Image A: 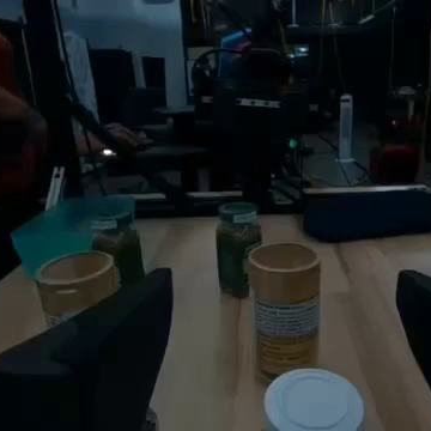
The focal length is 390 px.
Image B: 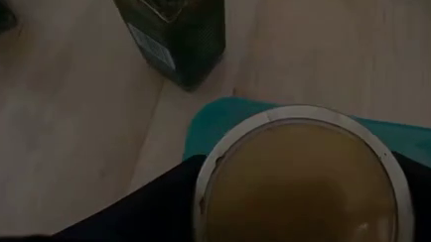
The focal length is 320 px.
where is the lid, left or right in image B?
Right
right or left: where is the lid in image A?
Right
